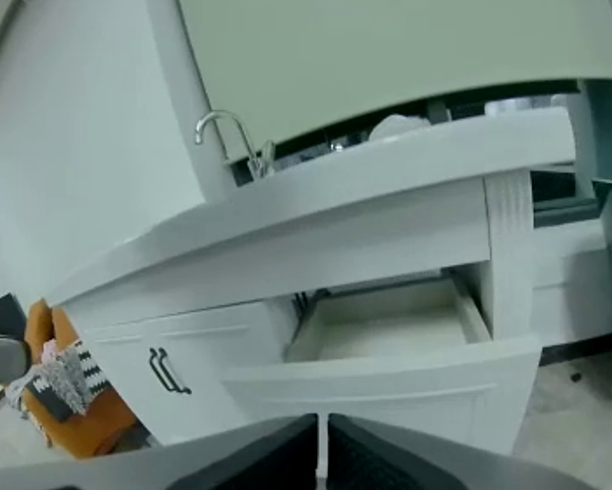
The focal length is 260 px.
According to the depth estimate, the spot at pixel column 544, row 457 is 0.401 m from the camera.
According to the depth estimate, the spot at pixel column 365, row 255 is 0.295 m from the camera.
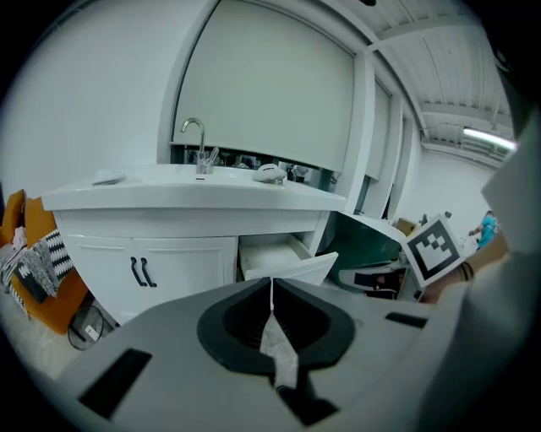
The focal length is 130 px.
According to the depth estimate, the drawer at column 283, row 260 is 0.474 m from the camera.
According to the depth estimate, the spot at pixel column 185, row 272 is 0.336 m from the camera.
